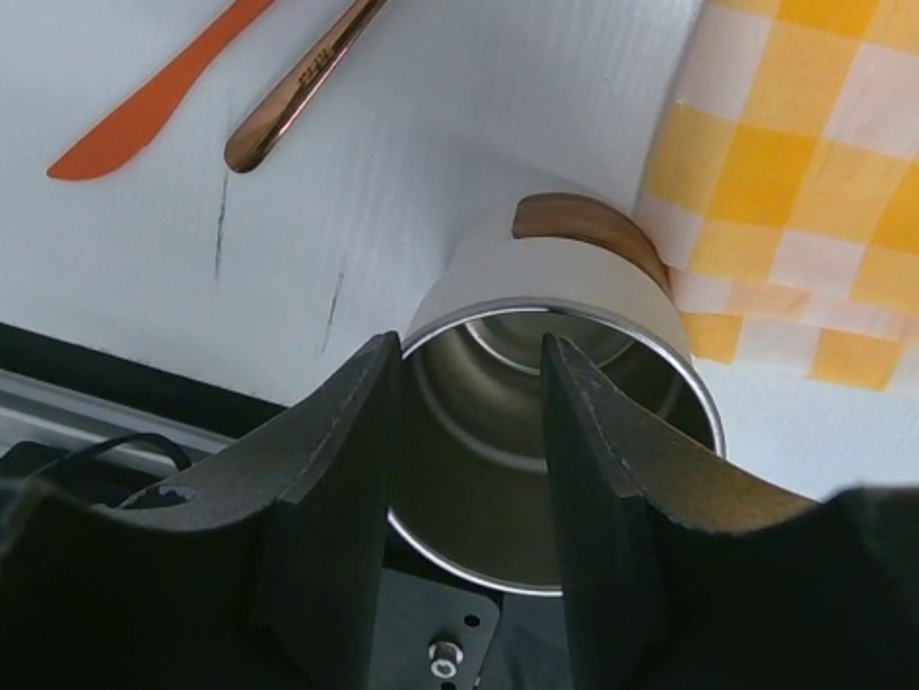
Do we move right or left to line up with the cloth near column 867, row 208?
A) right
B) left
A) right

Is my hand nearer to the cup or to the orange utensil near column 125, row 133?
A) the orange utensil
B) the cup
B) the cup

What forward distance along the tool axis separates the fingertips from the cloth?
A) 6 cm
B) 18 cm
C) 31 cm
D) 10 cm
A) 6 cm

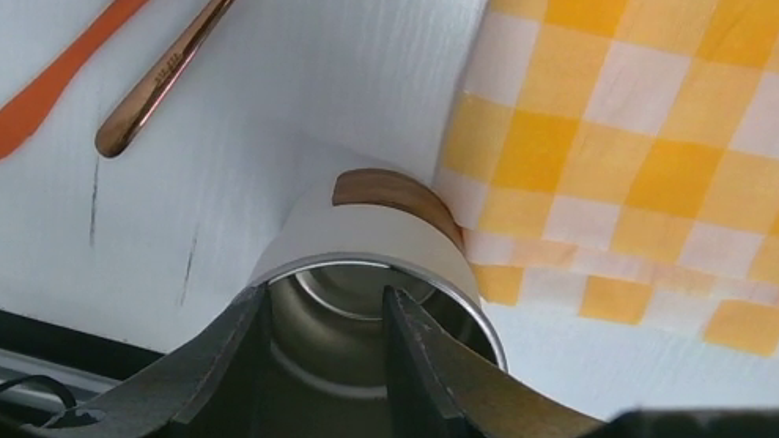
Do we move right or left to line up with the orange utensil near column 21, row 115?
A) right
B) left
B) left

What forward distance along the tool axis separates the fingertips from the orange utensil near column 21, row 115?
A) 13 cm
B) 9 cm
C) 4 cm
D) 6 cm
B) 9 cm

